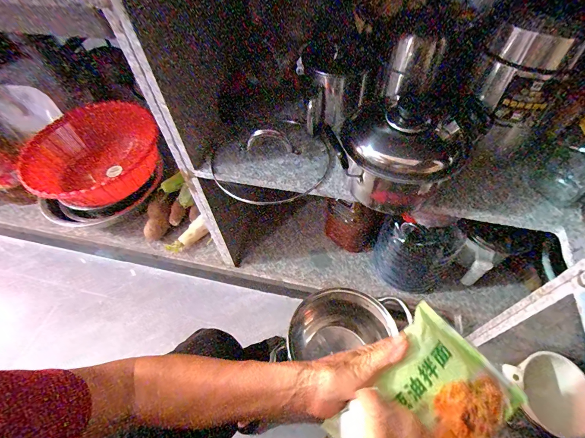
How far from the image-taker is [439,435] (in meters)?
0.285

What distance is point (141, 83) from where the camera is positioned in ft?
1.350

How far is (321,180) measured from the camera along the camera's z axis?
19.76 inches

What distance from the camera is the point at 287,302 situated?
0.810 metres

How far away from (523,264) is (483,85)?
456 mm

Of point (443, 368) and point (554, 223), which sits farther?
point (554, 223)

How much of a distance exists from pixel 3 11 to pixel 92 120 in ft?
1.710

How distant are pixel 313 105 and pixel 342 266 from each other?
0.438m

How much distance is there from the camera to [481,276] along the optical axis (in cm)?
70.6

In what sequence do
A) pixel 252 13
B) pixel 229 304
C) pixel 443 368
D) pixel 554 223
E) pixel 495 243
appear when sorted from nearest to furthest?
pixel 443 368 → pixel 252 13 → pixel 554 223 → pixel 495 243 → pixel 229 304

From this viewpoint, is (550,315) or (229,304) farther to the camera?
(229,304)

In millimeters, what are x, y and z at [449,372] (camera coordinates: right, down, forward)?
(155, 152, 302)

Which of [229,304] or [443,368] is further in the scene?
[229,304]

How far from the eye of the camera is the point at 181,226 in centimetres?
87.6

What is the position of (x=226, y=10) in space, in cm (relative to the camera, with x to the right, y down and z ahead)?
(-7.7, -24.4, 35.9)

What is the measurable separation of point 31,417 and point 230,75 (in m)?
0.431

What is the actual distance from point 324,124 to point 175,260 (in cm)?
57.1

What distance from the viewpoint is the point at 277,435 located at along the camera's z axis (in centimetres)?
65.9

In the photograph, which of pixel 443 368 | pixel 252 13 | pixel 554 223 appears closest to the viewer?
pixel 443 368

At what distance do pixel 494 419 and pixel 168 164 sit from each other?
35.00 inches

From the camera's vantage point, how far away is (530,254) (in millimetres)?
672

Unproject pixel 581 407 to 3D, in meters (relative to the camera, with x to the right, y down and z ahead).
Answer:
(0.486, 0.317, 0.514)

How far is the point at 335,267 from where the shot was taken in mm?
801
